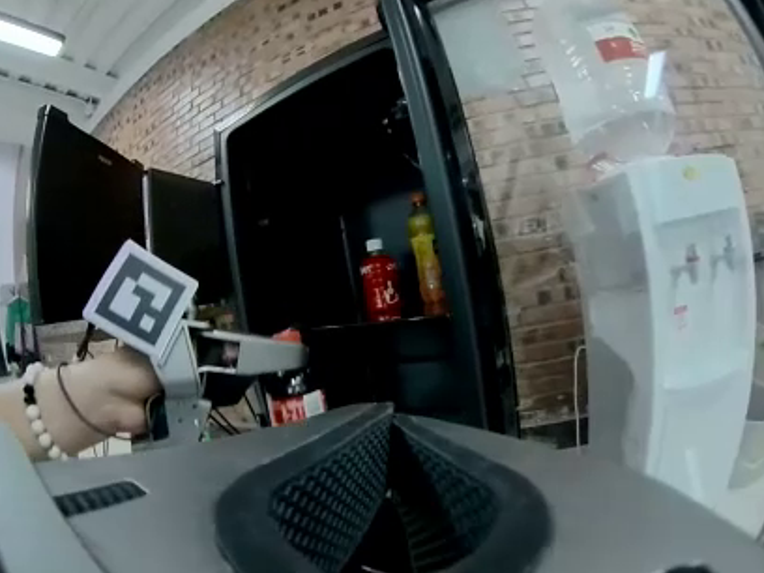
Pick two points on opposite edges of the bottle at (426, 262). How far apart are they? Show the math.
True span ≈ 24.1 cm
Endpoints: (414, 193), (436, 315)
Span in the image = √((436 - 414)² + (315 - 193)²) = 124 px
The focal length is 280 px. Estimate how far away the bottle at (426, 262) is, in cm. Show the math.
Distance = focal length × true span / span in the image = 280 × 24.1 / 124 = 54.4 cm
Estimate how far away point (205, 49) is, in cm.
127.4
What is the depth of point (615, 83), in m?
0.181
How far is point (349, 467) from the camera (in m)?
0.079
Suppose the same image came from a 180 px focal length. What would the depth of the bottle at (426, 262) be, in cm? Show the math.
Distance = focal length × true span / span in the image = 180 × 24.1 / 124 = 35.0 cm
